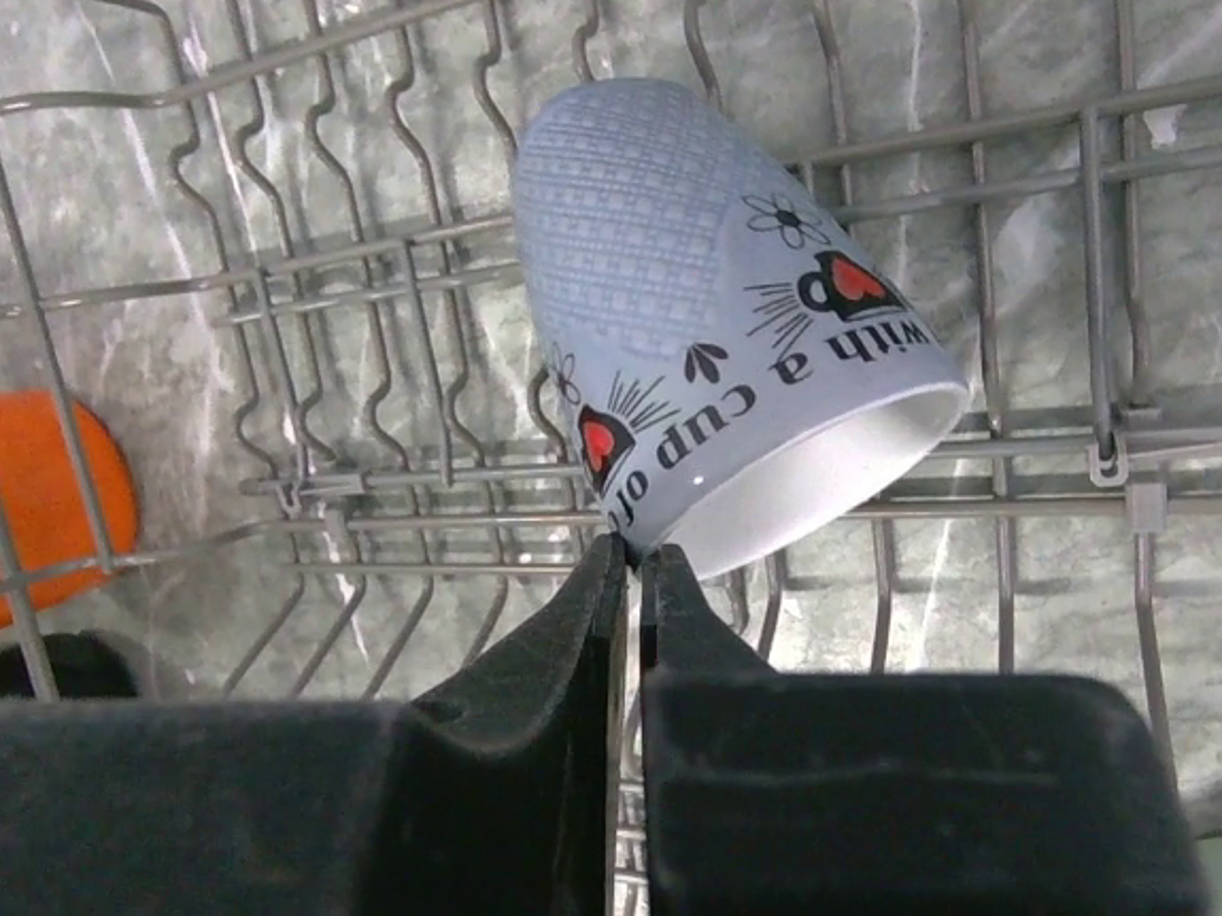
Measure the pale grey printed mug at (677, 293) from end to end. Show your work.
Real size ≈ 10.3 cm
Opposite edges: (547, 104), (831, 518)
Size in the image = sqrt((831 - 547)^2 + (518 - 104)^2) = 502 px
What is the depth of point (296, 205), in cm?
26.1
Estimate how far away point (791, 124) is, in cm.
19.7
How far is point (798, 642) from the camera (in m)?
0.228
